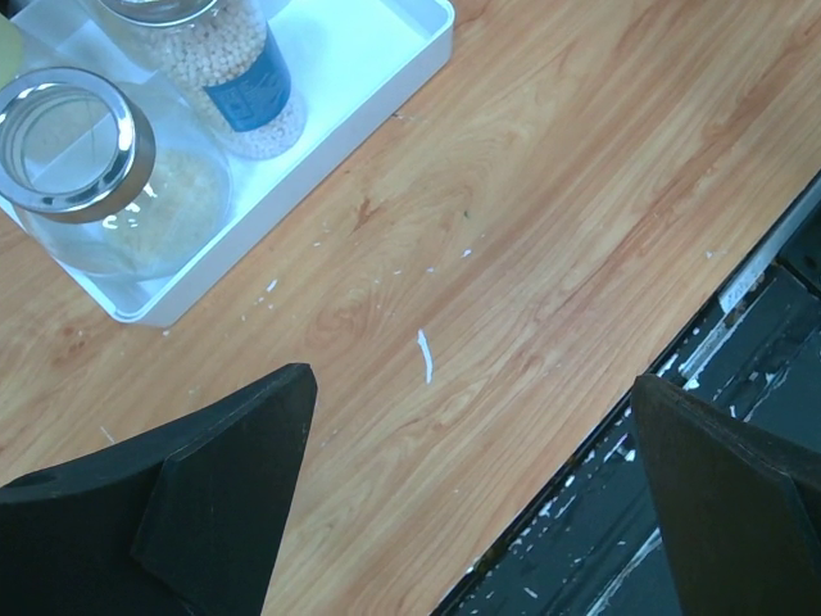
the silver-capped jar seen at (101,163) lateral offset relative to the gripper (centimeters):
left by 16.8
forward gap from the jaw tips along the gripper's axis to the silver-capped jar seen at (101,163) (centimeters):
12.4
